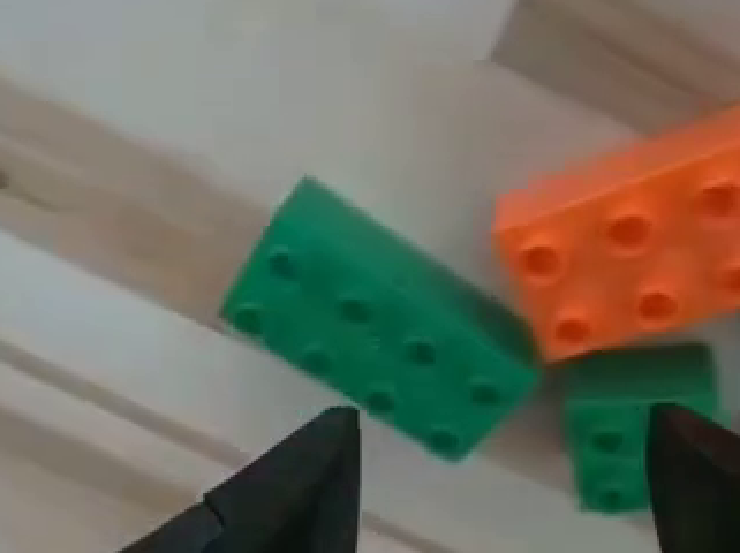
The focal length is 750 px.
Q: Suppose another picture is butted against this photo's left edge. Is the orange block at pixel column 722, row 217 nearer that shared border than the opposite edge?
A: No
Q: Does a push to the left in the image carry the orange block at pixel column 722, row 217 toward or away from the green block at pixel column 342, row 298?
A: Toward
